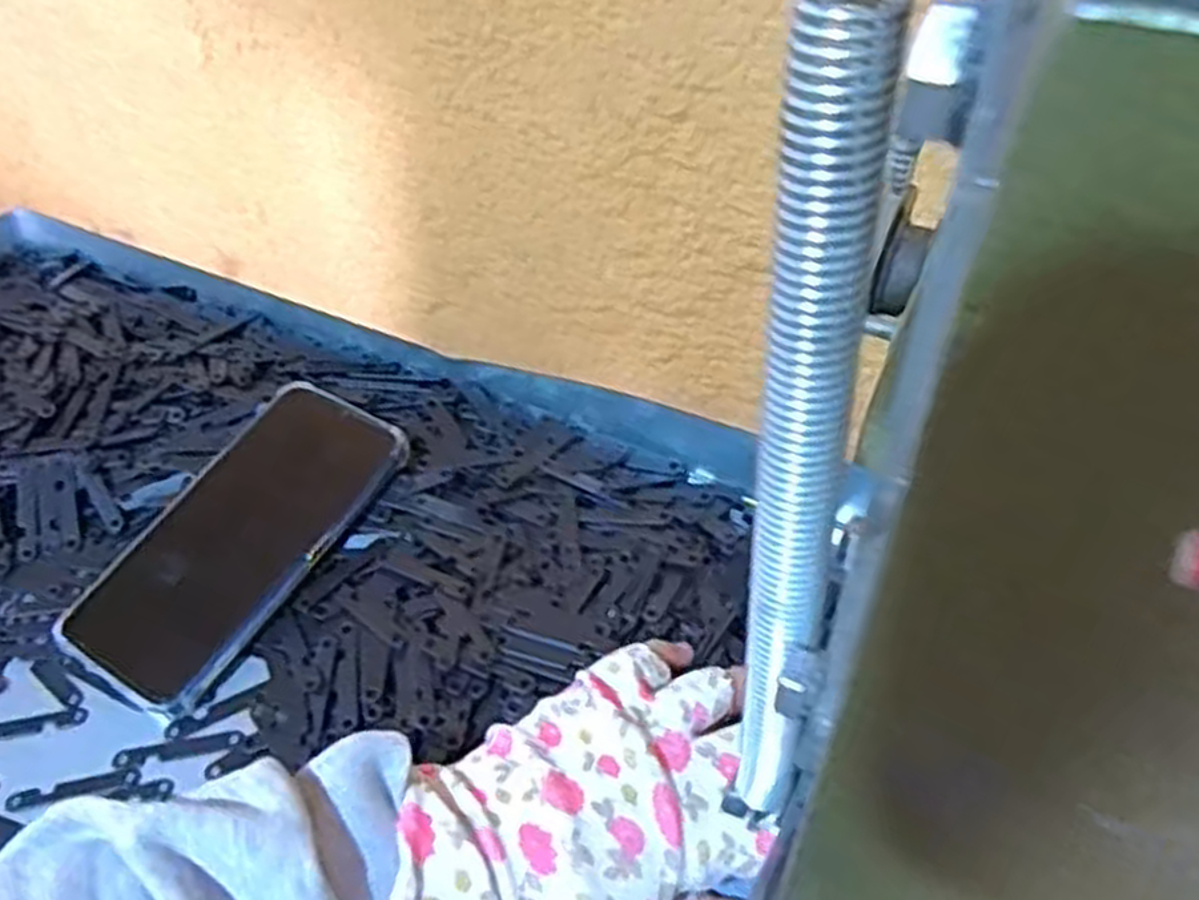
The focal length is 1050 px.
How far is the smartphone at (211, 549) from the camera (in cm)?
47.6
